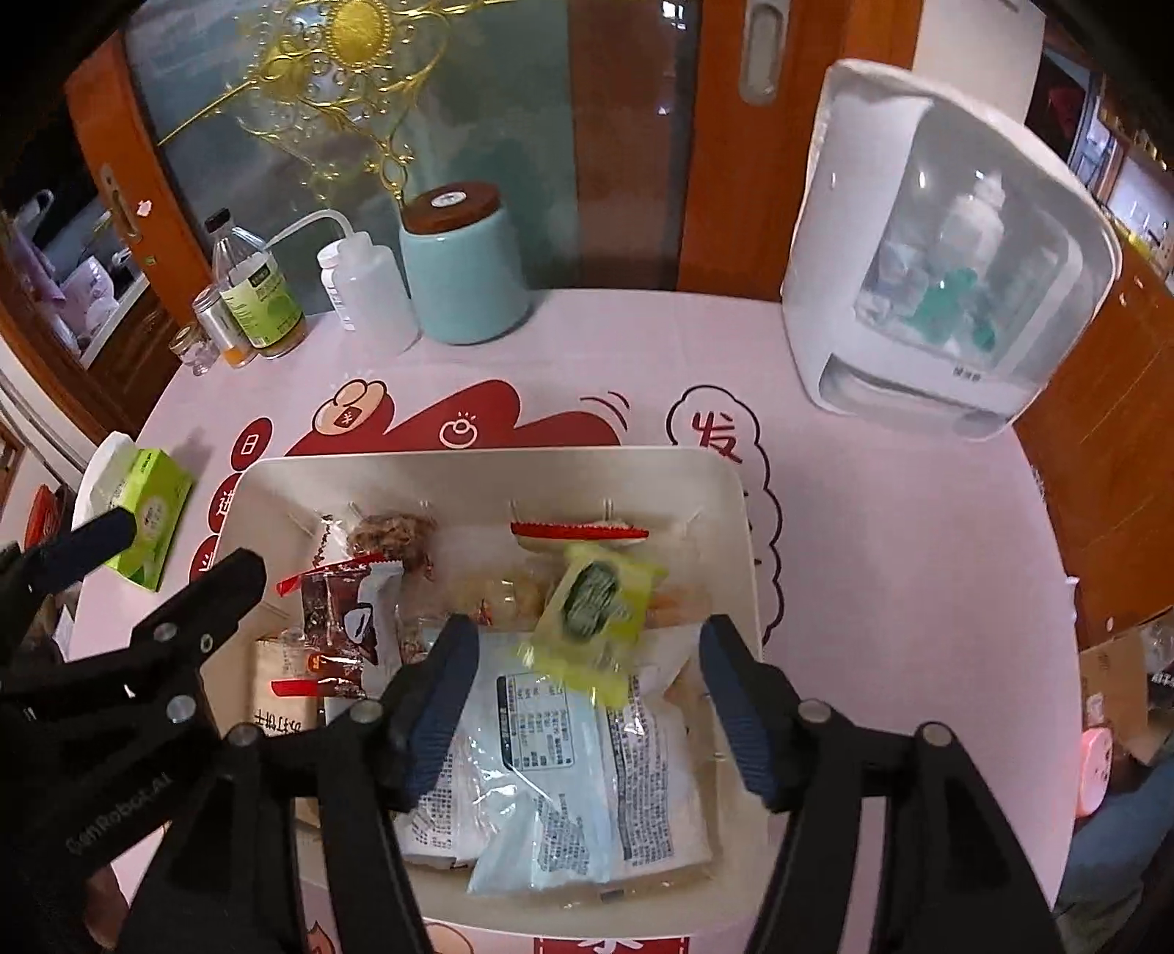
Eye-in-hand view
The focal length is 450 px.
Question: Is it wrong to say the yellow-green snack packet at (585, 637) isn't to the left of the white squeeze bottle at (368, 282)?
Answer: no

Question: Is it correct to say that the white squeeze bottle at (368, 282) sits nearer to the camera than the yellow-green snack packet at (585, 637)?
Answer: no

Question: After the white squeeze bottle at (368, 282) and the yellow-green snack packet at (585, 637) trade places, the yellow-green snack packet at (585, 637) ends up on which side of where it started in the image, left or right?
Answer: left

